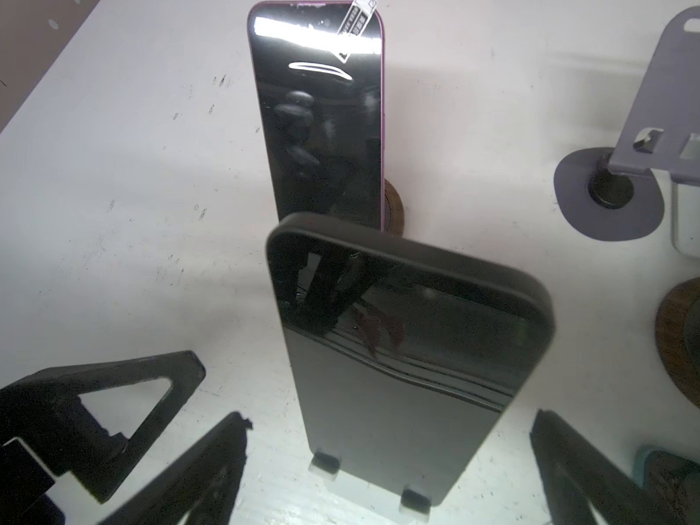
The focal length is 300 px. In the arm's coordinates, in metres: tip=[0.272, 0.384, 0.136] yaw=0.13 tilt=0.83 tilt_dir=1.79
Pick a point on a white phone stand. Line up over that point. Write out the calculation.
White phone stand: at (323, 468)
Going straight down, the gripper lands at: (396, 422)
Gap right in the image ≈ -0.044 m
Gap up in the image ≈ -0.030 m
Image right, in the arm's axes = (cos(yaw), sin(yaw)) = (cos(0.13), sin(0.13)) = (0.992, 0.130)
Image up, in the arm's axes = (-sin(yaw), cos(yaw)) = (-0.130, 0.992)
Move = gap right × image right + gap up × image up = -0.044 × (0.992, 0.130) + (-0.030) × (-0.130, 0.992) = (-0.040, -0.035) m
Target = tip + move = (0.272, 0.384) + (-0.040, -0.035) = (0.232, 0.349) m
Length of the move = √((-0.040)² + (-0.035)²) = 0.053 m
Lined up to begin with (within 0.02 m)? 0.053 ≥ 0.02, so no
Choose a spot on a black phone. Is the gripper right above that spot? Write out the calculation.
Black phone: at (406, 363)
Going straight down, the gripper lands at: (396, 422)
Gap right in the image ≈ 0.005 m
Gap up in the image ≈ 0.017 m
Image right, in the arm's axes = (cos(yaw), sin(yaw)) = (cos(0.13), sin(0.13)) = (0.992, 0.130)
Image up, in the arm's axes = (-sin(yaw), cos(yaw)) = (-0.130, 0.992)
Move = gap right × image right + gap up × image up = 0.005 × (0.992, 0.130) + 0.017 × (-0.130, 0.992) = (0.003, 0.018) m
Target = tip + move = (0.272, 0.384) + (0.003, 0.018) = (0.275, 0.402) m
Length of the move = √(0.003² + 0.018²) = 0.018 m
Lined up (within 0.02 m)? 0.018 < 0.02, so yes
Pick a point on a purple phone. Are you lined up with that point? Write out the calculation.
Purple phone: at (323, 127)
Going straight down, the gripper lands at: (396, 422)
Gap right in the image ≈ -0.043 m
Gap up in the image ≈ 0.138 m
Image right, in the arm's axes = (cos(yaw), sin(yaw)) = (cos(0.13), sin(0.13)) = (0.992, 0.130)
Image up, in the arm's axes = (-sin(yaw), cos(yaw)) = (-0.130, 0.992)
Move = gap right × image right + gap up × image up = -0.043 × (0.992, 0.130) + 0.138 × (-0.130, 0.992) = (-0.061, 0.131) m
Target = tip + move = (0.272, 0.384) + (-0.061, 0.131) = (0.211, 0.515) m
Length of the move = √((-0.061)² + 0.131²) = 0.145 m
Lined up (within 0.02 m)? 0.145 ≥ 0.02, so no
